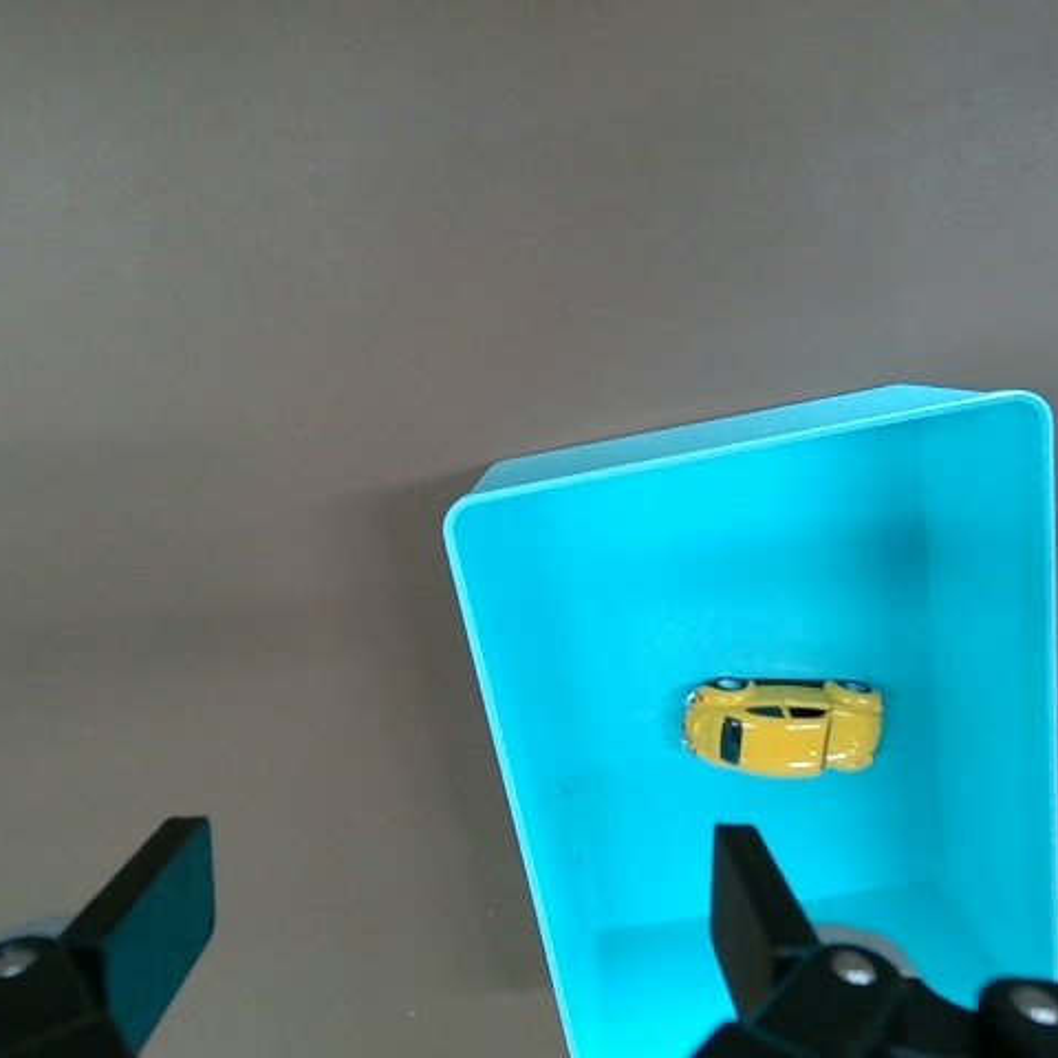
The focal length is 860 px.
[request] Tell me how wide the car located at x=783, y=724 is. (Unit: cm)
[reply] 4.8 cm
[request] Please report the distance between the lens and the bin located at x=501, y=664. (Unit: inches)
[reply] 15.5 in
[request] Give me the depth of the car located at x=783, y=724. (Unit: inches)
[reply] 17.4 in
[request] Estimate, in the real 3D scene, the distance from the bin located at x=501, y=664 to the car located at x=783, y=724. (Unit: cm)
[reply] 15.8 cm
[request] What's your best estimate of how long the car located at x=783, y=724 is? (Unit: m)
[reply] 0.103 m
